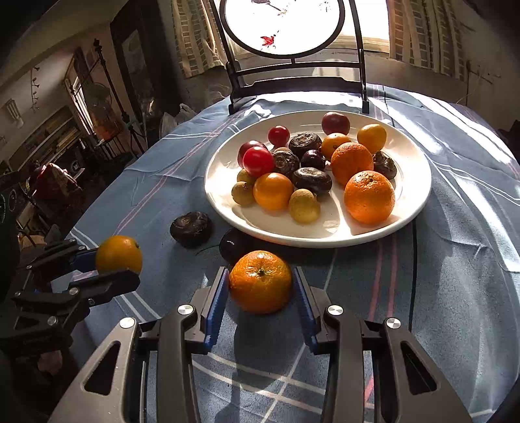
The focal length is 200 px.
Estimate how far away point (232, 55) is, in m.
0.41
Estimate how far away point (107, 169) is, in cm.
243.3
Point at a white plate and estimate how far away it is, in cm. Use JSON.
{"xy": [334, 228], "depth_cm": 16.2}
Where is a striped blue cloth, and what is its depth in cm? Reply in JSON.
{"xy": [268, 379], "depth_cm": 10.0}
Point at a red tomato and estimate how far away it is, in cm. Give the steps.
Position in the image: (259, 162)
Endpoints: (243, 167), (271, 155)
Apparent span = sqrt((271 - 243)**2 + (167 - 155)**2) = 30 px
Actual span ~ 3.0 cm
Depth = focal length * actual span / apparent span = 200 * 3.0 / 30 = 20.0 cm
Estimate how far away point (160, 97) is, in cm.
121.9
